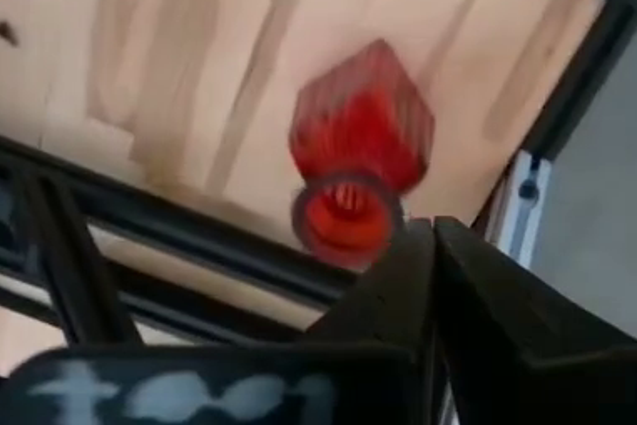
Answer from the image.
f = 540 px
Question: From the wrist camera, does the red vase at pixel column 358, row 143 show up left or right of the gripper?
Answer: Left.

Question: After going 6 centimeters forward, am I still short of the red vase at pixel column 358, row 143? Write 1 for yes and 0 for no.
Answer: 1

